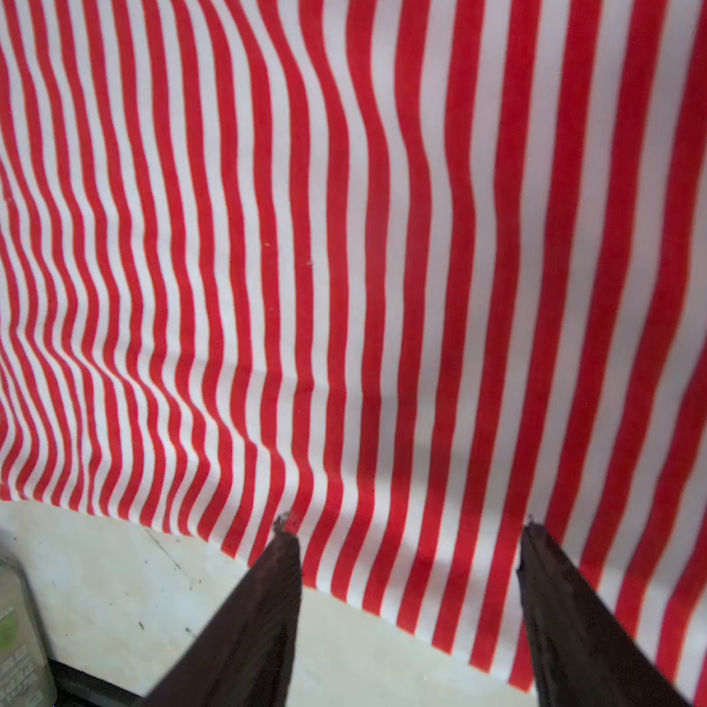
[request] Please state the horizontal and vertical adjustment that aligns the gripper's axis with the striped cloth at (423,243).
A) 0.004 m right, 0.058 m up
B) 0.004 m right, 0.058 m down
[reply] A
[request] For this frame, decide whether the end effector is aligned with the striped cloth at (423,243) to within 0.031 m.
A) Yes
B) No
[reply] B
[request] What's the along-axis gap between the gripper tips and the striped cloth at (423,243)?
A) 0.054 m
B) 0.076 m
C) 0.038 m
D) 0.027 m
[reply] D
